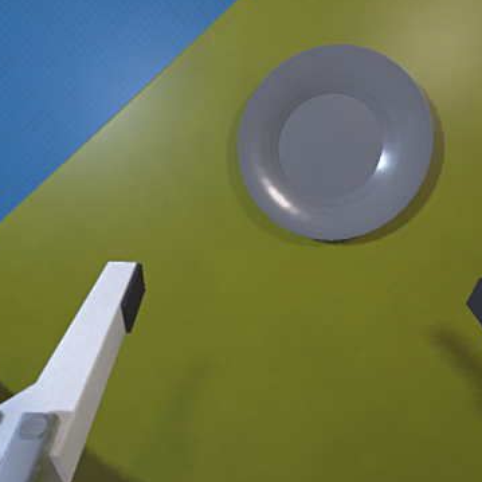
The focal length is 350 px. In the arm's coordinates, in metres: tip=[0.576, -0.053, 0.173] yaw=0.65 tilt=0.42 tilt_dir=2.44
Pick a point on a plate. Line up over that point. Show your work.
Plate: pixel (334, 141)
Going straight down, the gripper lands at: (286, 215)
Offset right in the picture ≈ 0.034 m
Offset up in the picture ≈ 0.060 m
Picture right, in the arm's axes = (cos(yaw), sin(yaw)) = (cos(0.65), sin(0.65)) = (0.796, 0.605)
Picture up, in the arm's axes = (-sin(yaw), cos(yaw)) = (-0.605, 0.796)
Move = offset right · picture right + offset up · picture up = 0.034 · (0.796, 0.605) + 0.060 · (-0.605, 0.796) = (-0.009, 0.068) m
Goal = tip + move = (0.576, -0.053) + (-0.009, 0.068) = (0.567, 0.015) m
Length of the move = √((-0.009)² + 0.068²) = 0.069 m
Lined up before the move (within 0.02 m)? 0.069 ≥ 0.02, so no
